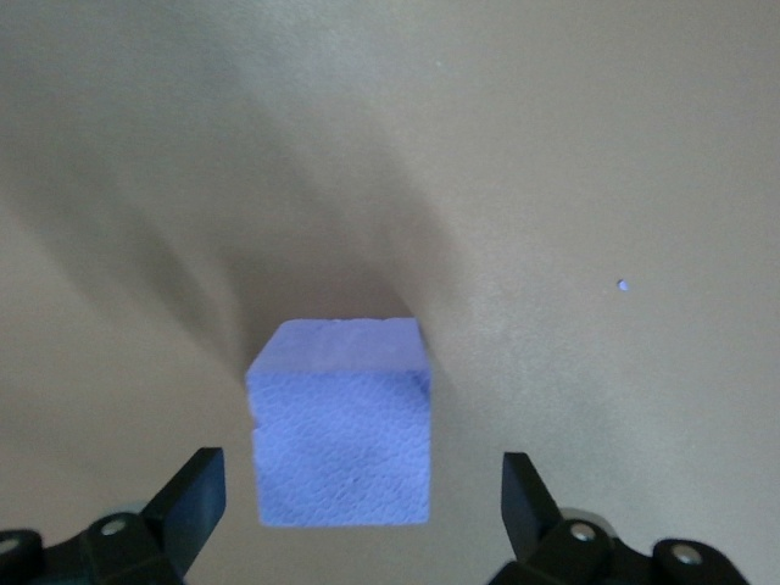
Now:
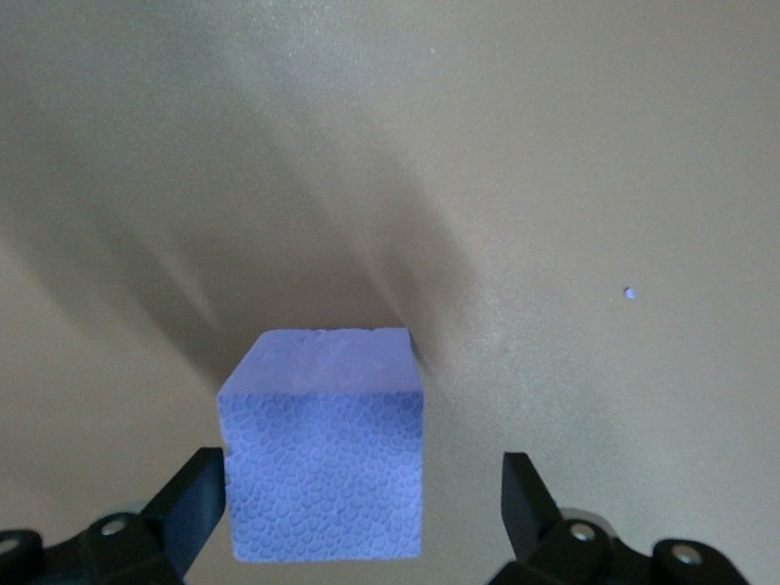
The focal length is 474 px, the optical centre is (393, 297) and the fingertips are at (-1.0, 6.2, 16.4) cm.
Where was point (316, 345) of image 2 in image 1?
[332, 332]
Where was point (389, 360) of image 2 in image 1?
[399, 344]
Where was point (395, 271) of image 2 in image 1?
[404, 265]
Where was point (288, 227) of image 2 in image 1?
[305, 225]
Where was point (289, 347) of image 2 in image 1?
[308, 334]
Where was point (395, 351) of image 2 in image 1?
[405, 337]
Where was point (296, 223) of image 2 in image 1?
[313, 221]
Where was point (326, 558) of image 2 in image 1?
[342, 523]
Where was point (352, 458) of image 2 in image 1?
[367, 430]
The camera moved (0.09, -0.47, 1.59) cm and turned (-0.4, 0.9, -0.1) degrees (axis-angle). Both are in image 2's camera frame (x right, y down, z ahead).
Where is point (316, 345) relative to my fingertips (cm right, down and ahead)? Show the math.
Match in image 1: (332, 332)
Lens distortion: small
Corrected for the turn = (332, 332) rotated by (0.4, -0.9, 0.1) degrees = (324, 329)
Shift in y = 329 − 345 = -16 px
Pixels from centre = 329 − 297 = 32 px
Depth = (focal length × move down − pixels from centre × move ahead) ÷ shift = (474 × (-0.47) − 32 × 1.59) ÷ (-16) = (-222.78 − 50.88) ÷ (-16) = -273.66 ÷ (-16) = 17.1 cm
Right of the camera = (x − centre x) × depth ÷ focal length = (316 − 393) × 17.1 ÷ 474 = -2.8 cm
Down from the camera = (y − centre y) × depth ÷ focal length = (345 − 297) × 17.1 ÷ 474 = 1.7 cm
Offset = (right, down, depth) − fingertips = (-2.8, 1.7, 17.1) − (-1.0, 6.2, 16.4) = (-1.8, -4.5, 0.7) cm
Between the fingers? no
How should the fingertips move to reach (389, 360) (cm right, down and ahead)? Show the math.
Match in image 1: (399, 344)
Lens distortion: small
Corrected for the turn = (399, 344) rotated by (0.4, -0.9, 0.1) degrees = (391, 341)
Shift in y = 341 − 360 = -19 px
Pixels from centre = 341 − 297 = 44 px
Depth = (focal length × move down − pixels from centre × move ahead) ÷ shift = (474 × (-0.47) − 44 × 1.59) ÷ (-19) = (-222.78 − 69.96) ÷ (-19) = -292.74 ÷ (-19) = 15.4 cm
Right of the camera = (x − centre x) × depth ÷ focal length = (389 − 393) × 15.4 ÷ 474 = -0.1 cm
Down from the camera = (y − centre y) × depth ÷ focal length = (360 − 297) × 15.4 ÷ 474 = 2.0 cm
Offset = (right, down, depth) − fingertips = (-0.1, 2.0, 15.4) − (-1.0, 6.2, 16.4) = (0.9, -4.2, -1.0) cm
Between the fingers? no
